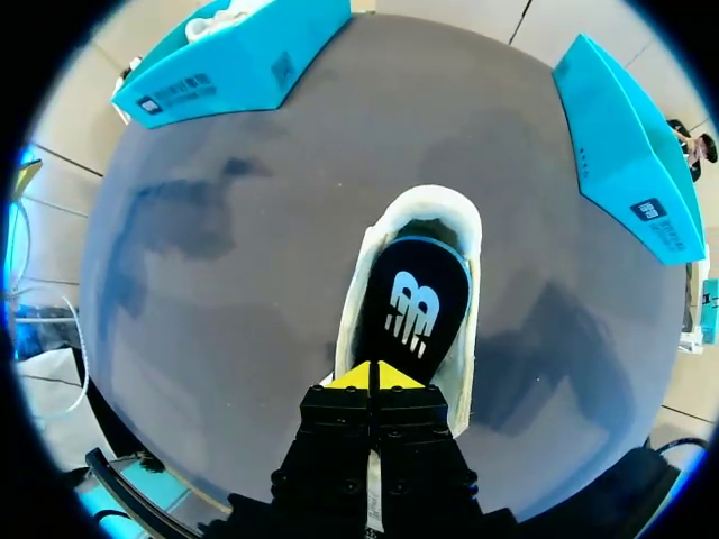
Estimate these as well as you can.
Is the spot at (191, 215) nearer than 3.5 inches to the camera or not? no
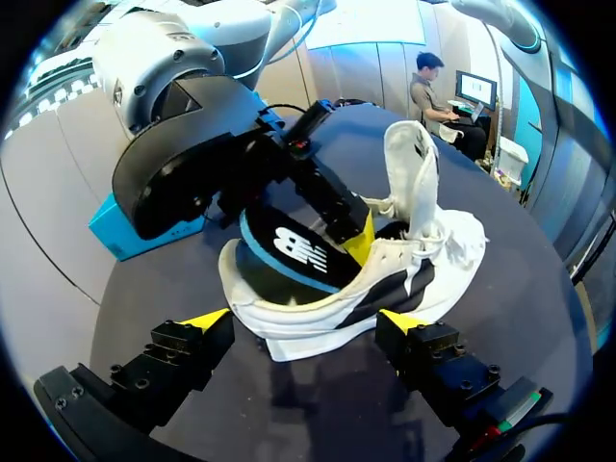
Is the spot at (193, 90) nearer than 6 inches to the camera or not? yes
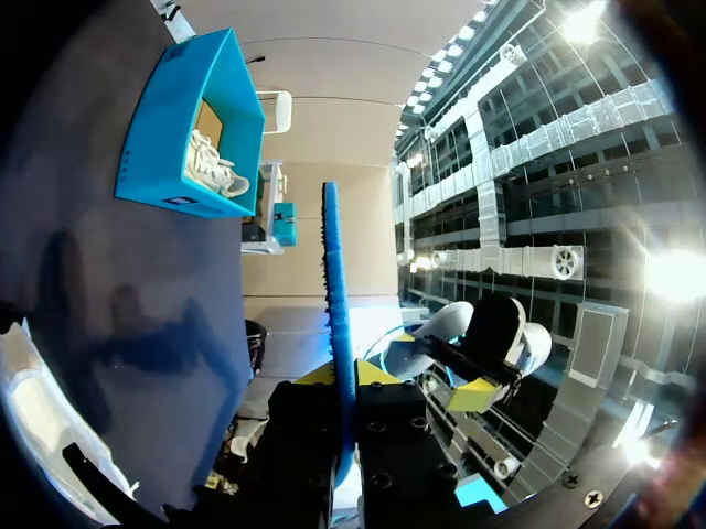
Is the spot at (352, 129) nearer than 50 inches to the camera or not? no
